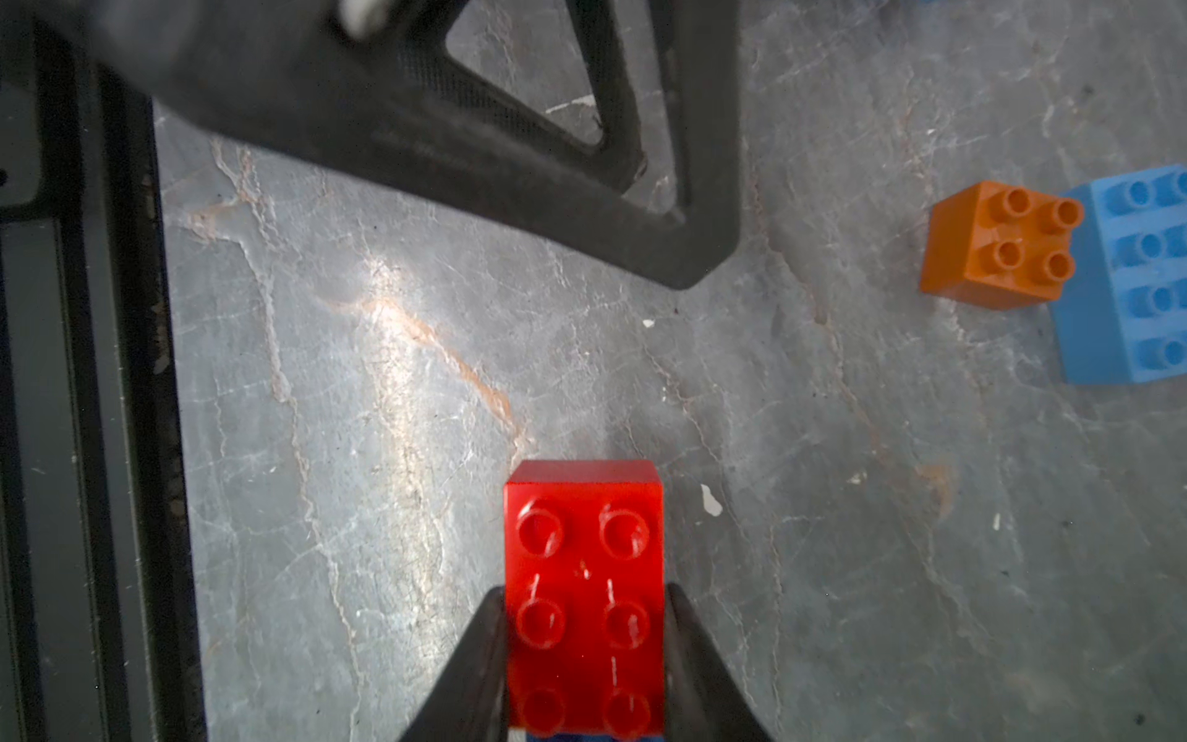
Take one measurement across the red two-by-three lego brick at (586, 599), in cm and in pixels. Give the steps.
True size ≈ 3.1 cm
Opposite edges: (505, 601), (664, 599)
Apparent size = sqrt((664 - 505)^2 + (601 - 599)^2) = 159 px
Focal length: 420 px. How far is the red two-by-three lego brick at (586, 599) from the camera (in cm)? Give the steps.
Distance = focal length * true size / apparent size = 420 * 3.1 / 159 = 8.2 cm
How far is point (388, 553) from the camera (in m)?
0.149
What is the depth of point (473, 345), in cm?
15.1
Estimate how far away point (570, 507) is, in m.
0.082
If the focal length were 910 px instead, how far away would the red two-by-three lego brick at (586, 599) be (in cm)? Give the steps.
Distance = focal length * true size / apparent size = 910 * 3.1 / 159 = 17.7 cm
